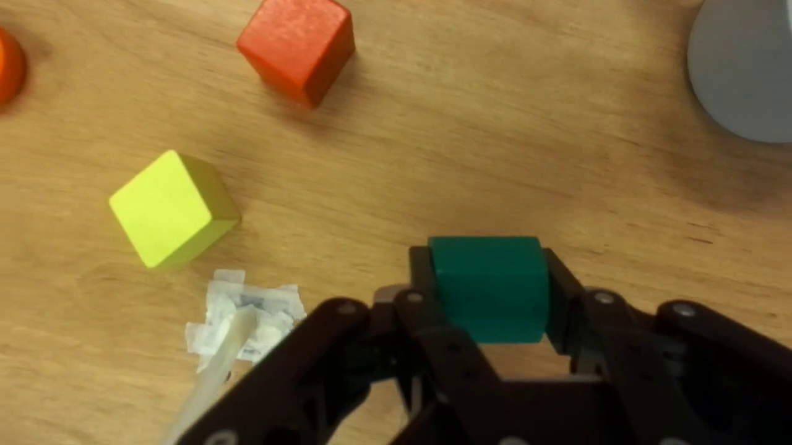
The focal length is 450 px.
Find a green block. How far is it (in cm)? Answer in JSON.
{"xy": [489, 290], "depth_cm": 14.6}
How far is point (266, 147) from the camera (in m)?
0.190
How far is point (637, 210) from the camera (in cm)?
19.8
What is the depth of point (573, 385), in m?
0.095
